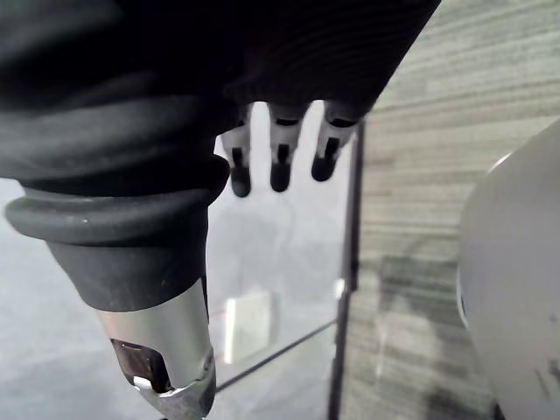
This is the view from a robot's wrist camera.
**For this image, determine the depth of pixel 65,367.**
199 millimetres

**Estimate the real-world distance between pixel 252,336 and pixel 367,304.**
338 millimetres

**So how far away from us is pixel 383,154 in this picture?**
582 millimetres

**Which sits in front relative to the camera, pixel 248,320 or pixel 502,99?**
pixel 248,320

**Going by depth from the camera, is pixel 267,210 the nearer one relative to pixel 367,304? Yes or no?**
yes

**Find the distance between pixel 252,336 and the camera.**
368 millimetres

